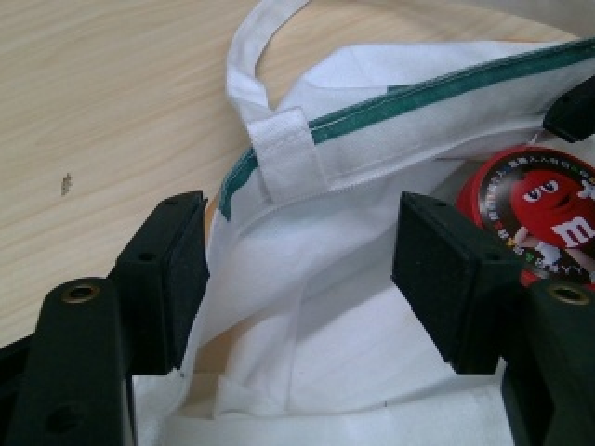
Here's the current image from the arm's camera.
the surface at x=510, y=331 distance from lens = 7.9 cm
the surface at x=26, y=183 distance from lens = 24.6 cm
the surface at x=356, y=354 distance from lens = 21.0 cm
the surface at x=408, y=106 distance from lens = 16.3 cm
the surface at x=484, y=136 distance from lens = 18.2 cm
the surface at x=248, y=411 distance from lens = 17.0 cm
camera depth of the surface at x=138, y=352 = 7.9 cm
